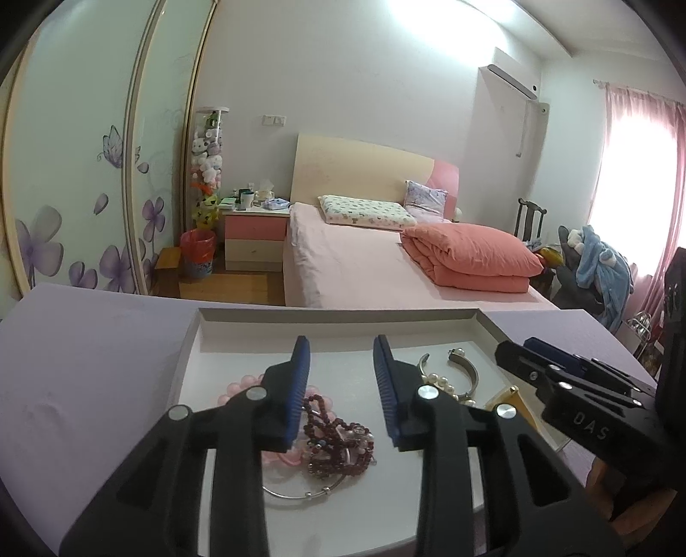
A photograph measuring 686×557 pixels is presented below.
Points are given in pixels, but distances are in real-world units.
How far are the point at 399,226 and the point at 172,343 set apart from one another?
1726mm

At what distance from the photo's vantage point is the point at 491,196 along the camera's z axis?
96.09 inches

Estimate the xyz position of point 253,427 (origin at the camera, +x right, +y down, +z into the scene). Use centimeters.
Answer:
(-2.2, 3.7, 5.6)

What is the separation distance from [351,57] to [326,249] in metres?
1.674

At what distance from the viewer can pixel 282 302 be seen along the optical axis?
1.619m

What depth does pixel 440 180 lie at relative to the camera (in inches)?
85.15

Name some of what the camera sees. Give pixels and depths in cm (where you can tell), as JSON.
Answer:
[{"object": "nightstand", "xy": [254, 239], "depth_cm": 178.0}, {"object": "shallow white tray", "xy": [335, 319], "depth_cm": 26.2}, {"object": "dark red bead string", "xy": [338, 446]}, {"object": "pink bed", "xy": [365, 266], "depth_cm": 123.1}, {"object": "thin silver bangle", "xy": [296, 495]}, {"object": "pink bead bracelet", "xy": [241, 383]}]

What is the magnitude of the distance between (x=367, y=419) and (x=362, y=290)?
33.25 inches

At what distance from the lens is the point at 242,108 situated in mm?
1601

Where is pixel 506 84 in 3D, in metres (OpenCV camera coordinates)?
(1.792, -2.131, 1.843)

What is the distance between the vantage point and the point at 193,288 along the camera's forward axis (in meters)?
1.552

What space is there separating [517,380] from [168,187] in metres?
2.029

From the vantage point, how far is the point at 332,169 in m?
1.943

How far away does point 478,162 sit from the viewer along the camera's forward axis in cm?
223.6

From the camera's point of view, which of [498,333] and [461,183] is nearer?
[498,333]

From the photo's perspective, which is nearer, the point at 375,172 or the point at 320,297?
the point at 320,297

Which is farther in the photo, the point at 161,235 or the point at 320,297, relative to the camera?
the point at 161,235

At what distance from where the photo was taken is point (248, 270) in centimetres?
187.7
